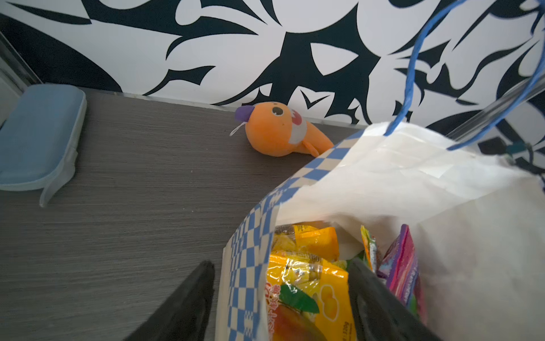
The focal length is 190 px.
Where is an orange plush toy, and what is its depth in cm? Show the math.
Position in the image: (281, 133)
Edges: (269, 154), (294, 110)
Apparent span = √((294 − 269)² + (154 − 110)²) = 51 px
Physical span ≈ 9.6 cm
Depth = focal length × physical span ÷ apparent span = 190 × 9.6 ÷ 51 = 35.8 cm
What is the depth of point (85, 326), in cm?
22.9
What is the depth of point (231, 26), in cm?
35.0
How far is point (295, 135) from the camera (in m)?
0.361
